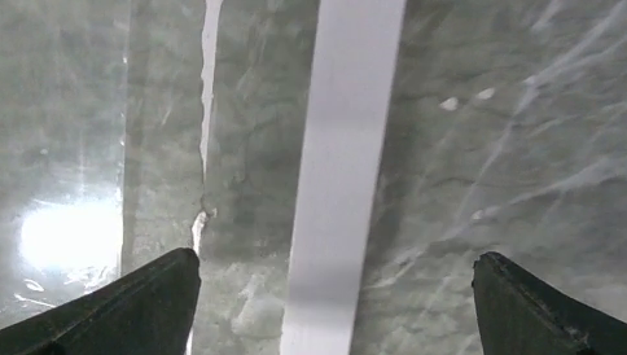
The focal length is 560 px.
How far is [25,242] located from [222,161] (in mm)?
68

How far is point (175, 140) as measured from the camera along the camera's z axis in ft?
0.553

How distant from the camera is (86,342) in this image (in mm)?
90

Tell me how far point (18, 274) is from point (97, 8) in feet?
0.285

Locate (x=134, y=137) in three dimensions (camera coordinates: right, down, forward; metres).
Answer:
(-0.052, -0.011, 0.169)

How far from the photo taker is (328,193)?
0.558 ft

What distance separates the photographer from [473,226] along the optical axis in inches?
6.71

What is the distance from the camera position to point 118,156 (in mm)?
171

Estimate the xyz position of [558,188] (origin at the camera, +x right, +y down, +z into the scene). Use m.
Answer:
(0.075, 0.003, 0.166)

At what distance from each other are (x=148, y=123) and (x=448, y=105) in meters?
0.087

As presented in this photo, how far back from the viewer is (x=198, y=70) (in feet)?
0.534

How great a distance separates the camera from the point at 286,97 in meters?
0.163

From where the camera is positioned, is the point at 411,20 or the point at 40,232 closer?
the point at 411,20

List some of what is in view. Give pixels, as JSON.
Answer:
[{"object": "clear sheet", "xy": [77, 92]}]

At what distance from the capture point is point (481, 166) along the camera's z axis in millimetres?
165

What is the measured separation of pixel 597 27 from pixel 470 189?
2.28 inches
